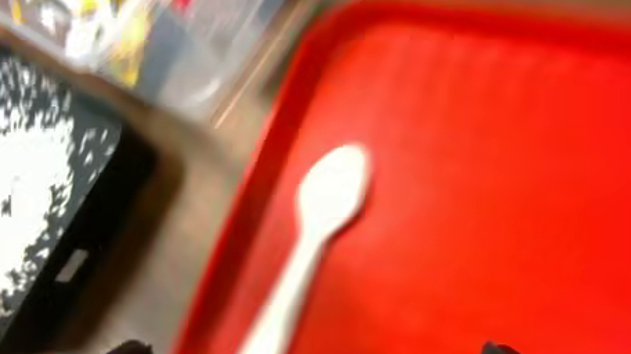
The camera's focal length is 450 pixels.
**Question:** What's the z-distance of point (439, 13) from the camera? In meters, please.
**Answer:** 0.249

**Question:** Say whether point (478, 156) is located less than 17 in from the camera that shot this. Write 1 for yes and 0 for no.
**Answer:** 1

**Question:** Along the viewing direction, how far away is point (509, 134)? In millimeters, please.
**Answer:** 229

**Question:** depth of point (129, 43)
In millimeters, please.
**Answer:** 214

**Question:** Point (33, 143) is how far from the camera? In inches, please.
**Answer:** 13.6

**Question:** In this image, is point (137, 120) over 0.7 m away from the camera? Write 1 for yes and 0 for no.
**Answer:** 0

